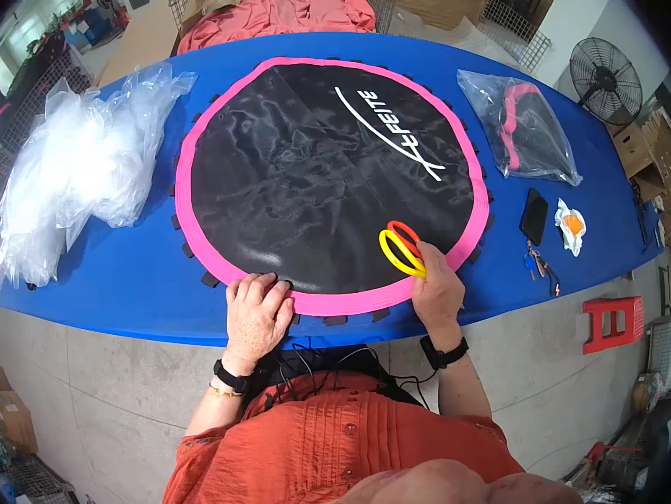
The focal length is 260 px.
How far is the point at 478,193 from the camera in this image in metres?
0.497

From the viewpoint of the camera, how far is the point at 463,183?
1.691 feet

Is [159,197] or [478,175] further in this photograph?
[478,175]

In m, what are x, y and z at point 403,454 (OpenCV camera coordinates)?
(0.073, 0.201, 0.195)

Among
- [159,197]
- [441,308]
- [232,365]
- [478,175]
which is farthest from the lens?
[478,175]

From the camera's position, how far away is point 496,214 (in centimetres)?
51.8

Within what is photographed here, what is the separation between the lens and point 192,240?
0.450m

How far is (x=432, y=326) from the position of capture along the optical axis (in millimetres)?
407

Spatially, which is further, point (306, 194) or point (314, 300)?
point (306, 194)

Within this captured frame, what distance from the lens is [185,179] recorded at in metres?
0.491

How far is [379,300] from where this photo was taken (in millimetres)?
440

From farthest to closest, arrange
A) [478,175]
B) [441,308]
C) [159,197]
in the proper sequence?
[478,175] > [159,197] > [441,308]

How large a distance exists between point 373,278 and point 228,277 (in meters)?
0.262

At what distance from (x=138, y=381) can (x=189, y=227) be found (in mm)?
1151

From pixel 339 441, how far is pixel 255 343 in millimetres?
215

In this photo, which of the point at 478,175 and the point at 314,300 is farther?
the point at 478,175

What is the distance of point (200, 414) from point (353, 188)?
50.6 cm

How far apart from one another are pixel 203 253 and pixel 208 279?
0.169ft

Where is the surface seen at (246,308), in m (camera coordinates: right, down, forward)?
(-0.141, 0.090, 0.387)

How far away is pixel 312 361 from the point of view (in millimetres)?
506

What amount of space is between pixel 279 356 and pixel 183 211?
36.1 centimetres

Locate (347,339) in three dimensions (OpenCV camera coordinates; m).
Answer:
(0.025, 0.180, 0.514)

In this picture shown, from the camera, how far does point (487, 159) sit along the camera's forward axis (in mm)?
561
